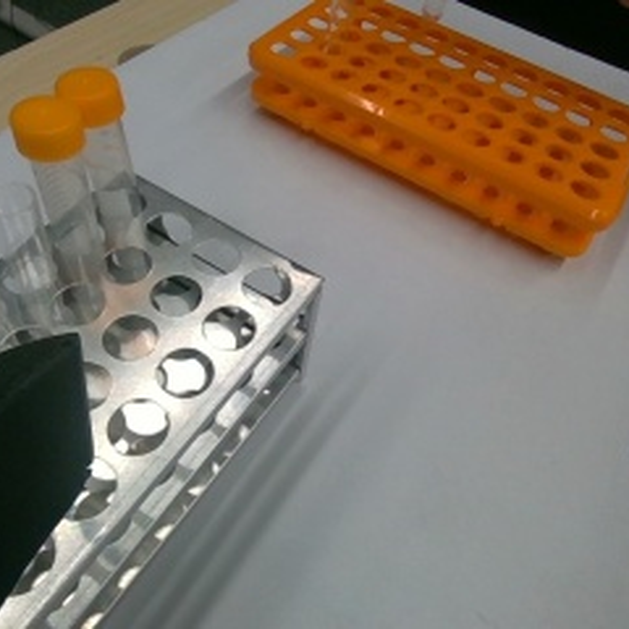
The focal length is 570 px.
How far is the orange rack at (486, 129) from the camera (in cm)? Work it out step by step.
True size: about 24.0 cm
Edge pixels: (269, 32), (626, 196)
Apparent size = sqrt((626 - 269)^2 + (196 - 32)^2) = 393 px
Depth = focal length * true size / apparent size = 570 * 24.0 / 393 = 34.8 cm
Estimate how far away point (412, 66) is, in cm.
37.7
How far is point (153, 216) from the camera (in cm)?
22.7
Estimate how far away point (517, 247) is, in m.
0.347
